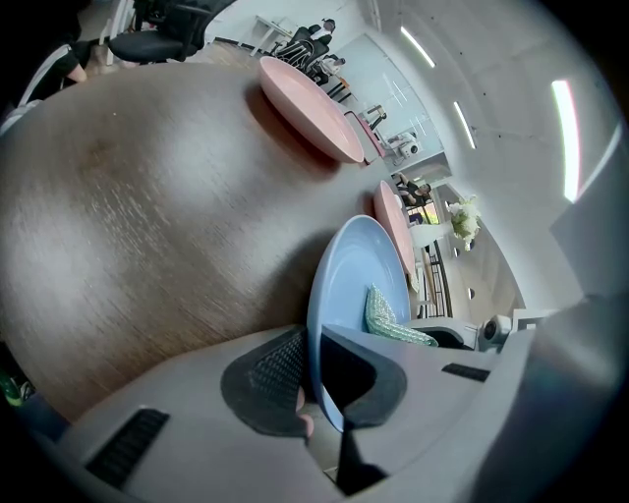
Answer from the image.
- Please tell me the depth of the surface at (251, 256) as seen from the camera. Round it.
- 9 cm
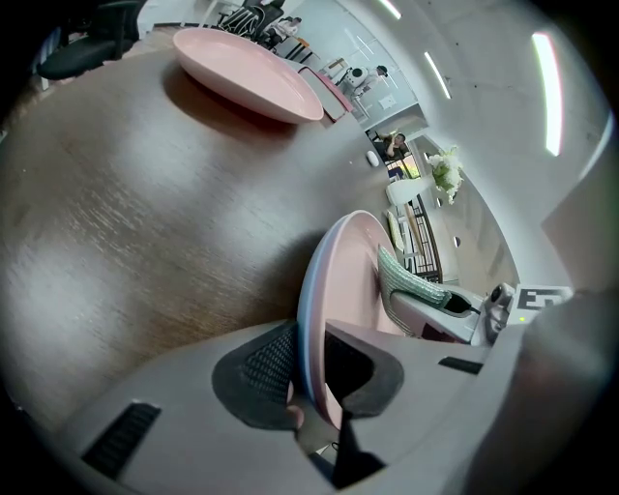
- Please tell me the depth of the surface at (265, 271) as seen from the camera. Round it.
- 11 cm
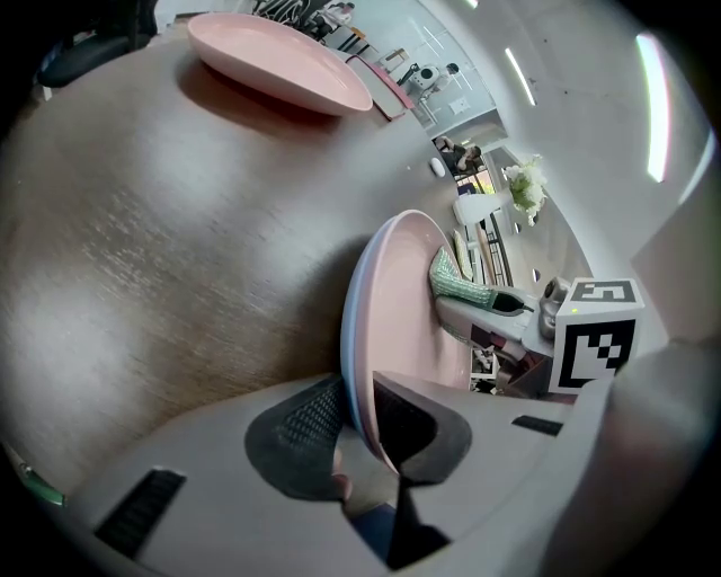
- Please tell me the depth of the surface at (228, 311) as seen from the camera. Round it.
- 7 cm
